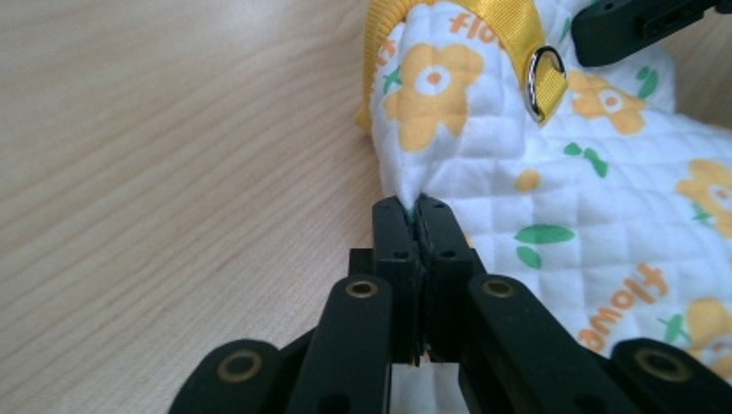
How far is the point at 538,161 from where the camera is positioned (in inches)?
3.74

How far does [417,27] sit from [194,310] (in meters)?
0.12

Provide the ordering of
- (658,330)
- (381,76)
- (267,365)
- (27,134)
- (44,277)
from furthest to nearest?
(27,134) → (44,277) → (381,76) → (658,330) → (267,365)

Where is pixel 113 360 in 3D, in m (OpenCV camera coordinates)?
(-0.081, 0.050, 0.123)

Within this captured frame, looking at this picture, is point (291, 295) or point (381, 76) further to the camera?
point (291, 295)

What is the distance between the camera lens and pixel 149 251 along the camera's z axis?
0.14 meters

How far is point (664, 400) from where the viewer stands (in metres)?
0.05

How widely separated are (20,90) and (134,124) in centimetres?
5.2

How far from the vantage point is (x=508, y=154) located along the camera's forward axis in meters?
0.10

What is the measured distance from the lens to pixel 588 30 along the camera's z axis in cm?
12.1

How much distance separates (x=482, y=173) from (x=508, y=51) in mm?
35

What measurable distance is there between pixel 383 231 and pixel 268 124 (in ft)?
0.36

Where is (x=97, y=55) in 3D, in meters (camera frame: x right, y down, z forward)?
(-0.126, -0.071, 0.179)

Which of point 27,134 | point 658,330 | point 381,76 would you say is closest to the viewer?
point 658,330

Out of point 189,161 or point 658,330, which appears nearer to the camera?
point 658,330

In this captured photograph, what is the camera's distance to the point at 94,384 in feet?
0.39

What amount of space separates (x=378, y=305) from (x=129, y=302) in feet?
0.36

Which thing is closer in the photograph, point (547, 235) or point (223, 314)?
point (547, 235)

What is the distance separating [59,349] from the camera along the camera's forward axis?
0.12 meters

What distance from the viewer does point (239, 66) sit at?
18.7 cm

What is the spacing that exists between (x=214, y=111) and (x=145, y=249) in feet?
0.22

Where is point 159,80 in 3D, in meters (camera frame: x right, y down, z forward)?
(-0.096, -0.059, 0.177)

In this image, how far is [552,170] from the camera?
9.3 centimetres
